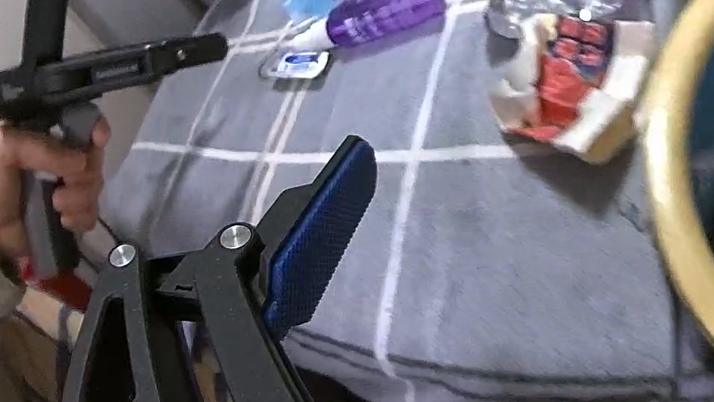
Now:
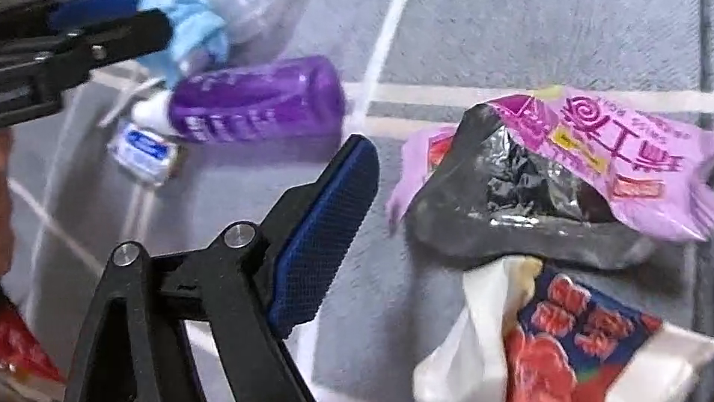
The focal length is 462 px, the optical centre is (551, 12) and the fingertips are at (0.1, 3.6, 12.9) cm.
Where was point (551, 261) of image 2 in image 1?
[562, 15]
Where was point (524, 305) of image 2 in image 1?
[549, 39]
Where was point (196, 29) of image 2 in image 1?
out of view
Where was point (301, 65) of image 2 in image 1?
out of view
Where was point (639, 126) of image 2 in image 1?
out of view
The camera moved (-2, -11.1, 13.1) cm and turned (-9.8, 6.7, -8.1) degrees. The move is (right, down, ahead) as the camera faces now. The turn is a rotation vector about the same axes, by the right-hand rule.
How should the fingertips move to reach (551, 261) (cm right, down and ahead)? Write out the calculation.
In image 1: (562, 15)
Lens distortion: too large to triangulate
Depth ≈ 11.6 cm
Right of the camera ≈ 0.0 cm
Down from the camera ≈ 7.0 cm
Offset = (right, down, depth) − fingertips = (0.0, 7.0, 11.6) − (0.1, 3.6, 12.9) = (-0.1, 3.4, -1.3) cm
Would the fingertips close on that exact spot? no
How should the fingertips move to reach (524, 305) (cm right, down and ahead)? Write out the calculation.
In image 1: (549, 39)
Lens distortion: too large to triangulate
Depth ≈ 11.0 cm
Right of the camera ≈ -0.8 cm
Down from the camera ≈ 8.2 cm
Offset = (right, down, depth) − fingertips = (-0.8, 8.2, 11.0) − (0.1, 3.6, 12.9) = (-0.9, 4.6, -1.9) cm
Would the fingertips close on that exact spot? no
